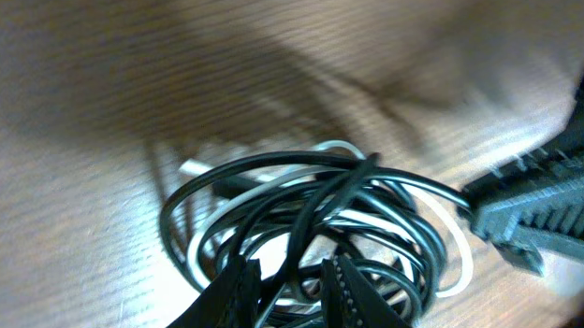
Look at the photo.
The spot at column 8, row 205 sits 12.6 cm from the camera.
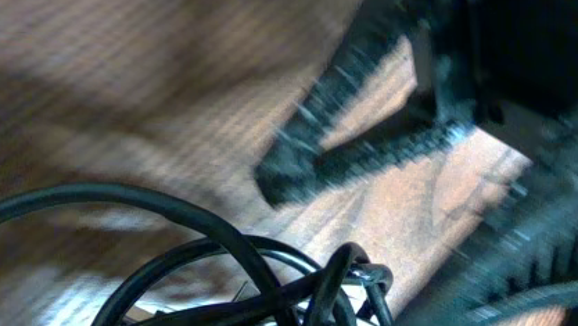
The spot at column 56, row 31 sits 13.6 cm from the camera.
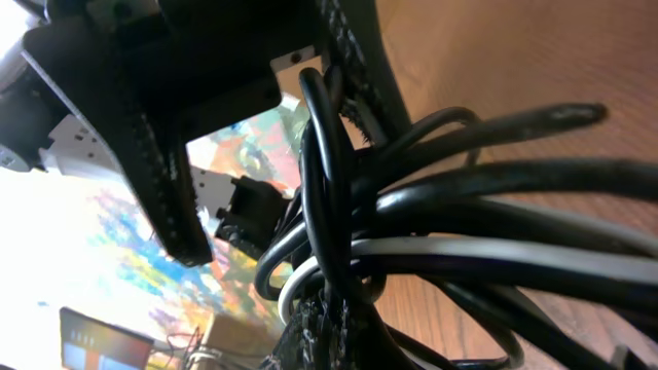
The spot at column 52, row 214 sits 122.1 cm from the camera.
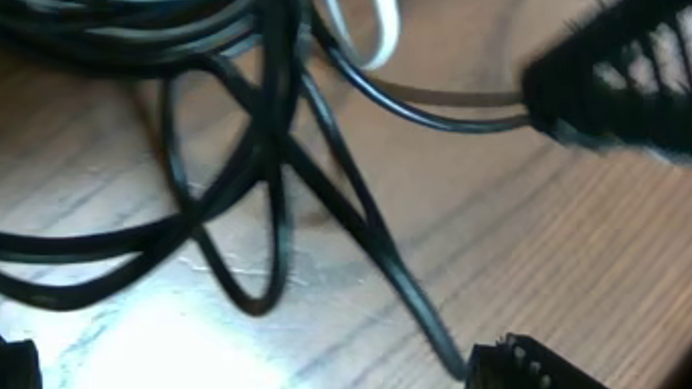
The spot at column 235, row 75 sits 18.7 cm from the camera.
